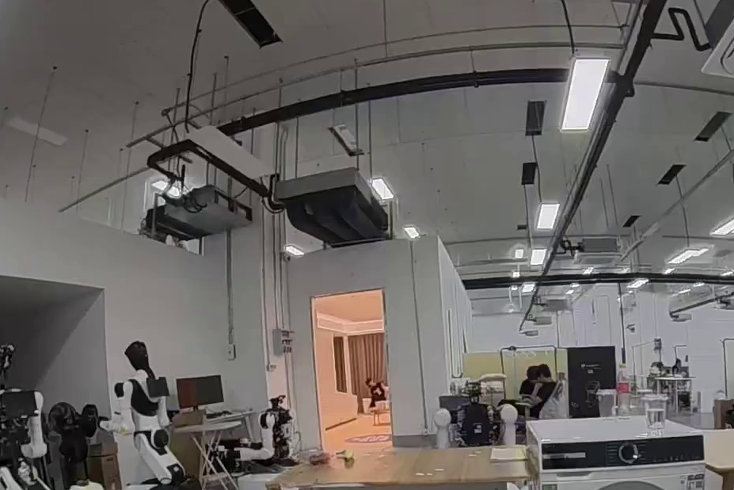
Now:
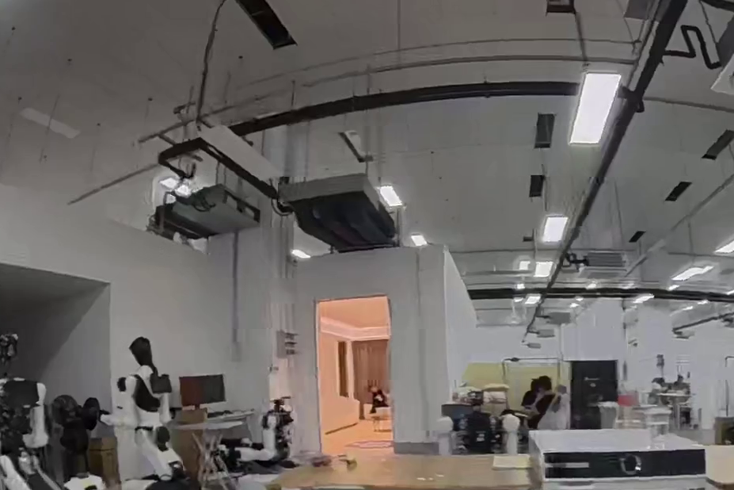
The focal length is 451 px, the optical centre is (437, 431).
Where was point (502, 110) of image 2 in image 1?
[491, 99]
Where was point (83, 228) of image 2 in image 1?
[74, 235]
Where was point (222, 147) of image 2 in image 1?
[211, 148]
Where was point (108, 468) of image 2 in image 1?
[109, 475]
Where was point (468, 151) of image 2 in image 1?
[458, 142]
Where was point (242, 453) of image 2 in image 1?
[241, 453]
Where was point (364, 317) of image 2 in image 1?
[359, 311]
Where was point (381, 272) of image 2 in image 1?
[374, 266]
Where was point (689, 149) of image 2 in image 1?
[681, 131]
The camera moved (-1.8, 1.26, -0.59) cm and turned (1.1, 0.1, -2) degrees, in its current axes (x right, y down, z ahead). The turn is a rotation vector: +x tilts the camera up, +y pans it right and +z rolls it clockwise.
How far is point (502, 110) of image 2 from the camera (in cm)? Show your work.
Same point in image 1: (491, 99)
Lens distortion: too large to triangulate
Depth by eye ≈ 558.2 cm
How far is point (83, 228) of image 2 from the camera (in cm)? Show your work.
Same point in image 1: (74, 235)
Lens distortion: too large to triangulate
Depth by eye ≈ 338.0 cm
